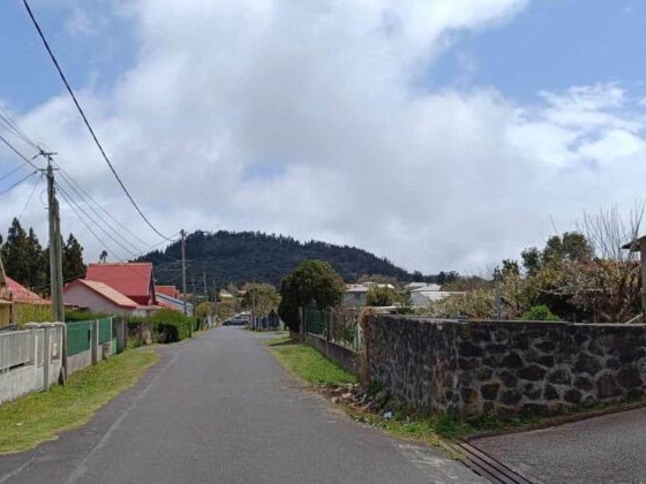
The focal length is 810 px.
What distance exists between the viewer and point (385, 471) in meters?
9.11

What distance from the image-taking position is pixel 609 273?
2425 cm

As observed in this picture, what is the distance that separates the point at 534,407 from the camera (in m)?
11.8

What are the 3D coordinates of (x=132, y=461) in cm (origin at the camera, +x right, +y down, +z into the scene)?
(-228, 263, 957)

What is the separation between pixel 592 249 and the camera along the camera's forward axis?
2803 cm

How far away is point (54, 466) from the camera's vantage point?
369 inches

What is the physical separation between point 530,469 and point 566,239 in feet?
118

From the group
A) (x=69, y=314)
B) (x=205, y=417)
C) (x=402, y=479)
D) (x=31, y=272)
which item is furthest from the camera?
(x=31, y=272)

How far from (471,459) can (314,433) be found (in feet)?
9.48

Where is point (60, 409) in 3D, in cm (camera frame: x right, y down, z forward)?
(-520, 333, 1578)

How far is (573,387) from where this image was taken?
1203 cm

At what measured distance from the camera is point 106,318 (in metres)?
34.2

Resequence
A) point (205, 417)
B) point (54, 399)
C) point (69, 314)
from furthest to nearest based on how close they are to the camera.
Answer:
1. point (69, 314)
2. point (54, 399)
3. point (205, 417)

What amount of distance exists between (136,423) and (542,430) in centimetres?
633

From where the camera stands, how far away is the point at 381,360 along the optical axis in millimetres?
17256

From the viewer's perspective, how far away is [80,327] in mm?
26769

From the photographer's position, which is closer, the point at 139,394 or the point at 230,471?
the point at 230,471

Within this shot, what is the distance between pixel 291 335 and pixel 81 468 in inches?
1646

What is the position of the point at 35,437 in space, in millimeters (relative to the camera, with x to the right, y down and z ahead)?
(-4259, 2898, 11758)

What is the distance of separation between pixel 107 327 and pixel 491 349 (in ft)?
83.7

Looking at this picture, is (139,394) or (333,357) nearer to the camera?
(139,394)

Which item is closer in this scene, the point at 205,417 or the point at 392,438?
the point at 392,438

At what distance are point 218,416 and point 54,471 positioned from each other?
5.11 m
